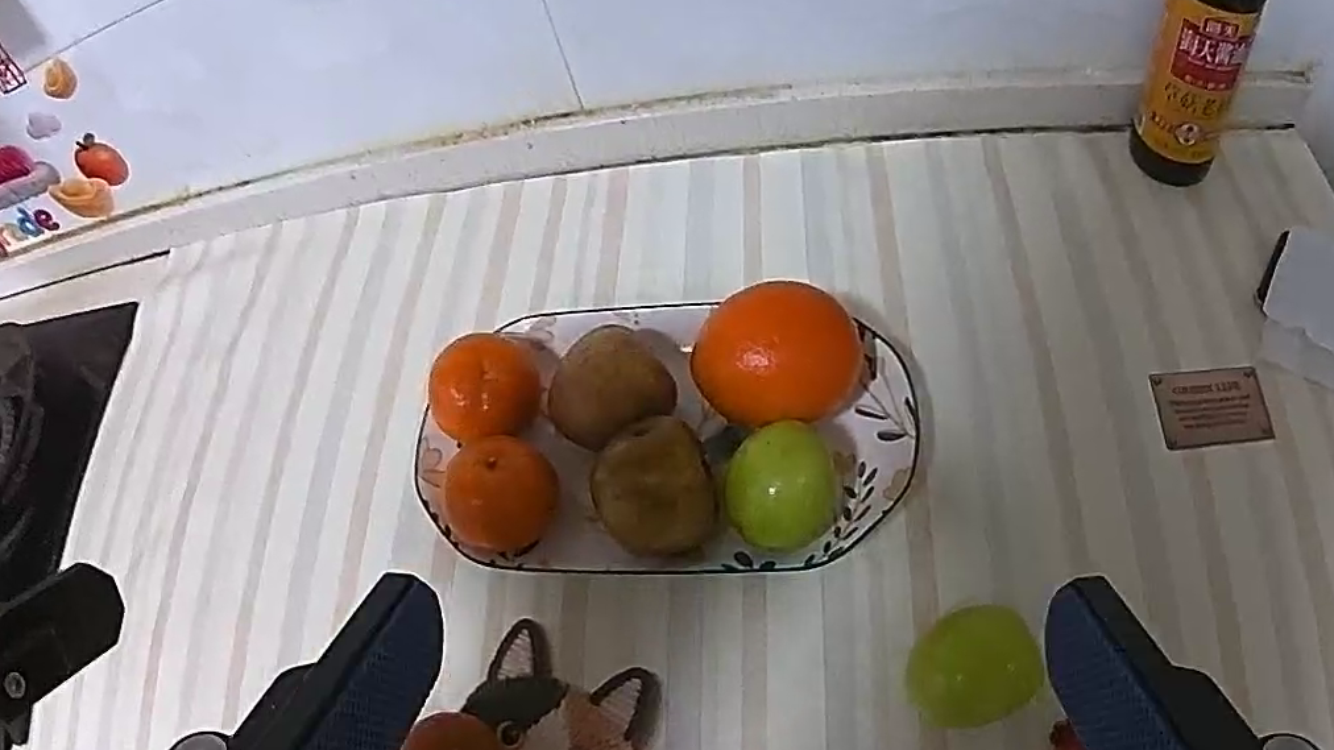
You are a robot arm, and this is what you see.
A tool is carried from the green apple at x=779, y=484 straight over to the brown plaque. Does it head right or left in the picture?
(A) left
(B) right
B
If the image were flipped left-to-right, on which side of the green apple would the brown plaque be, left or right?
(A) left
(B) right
A
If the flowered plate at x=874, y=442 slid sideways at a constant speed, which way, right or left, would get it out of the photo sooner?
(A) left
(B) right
B
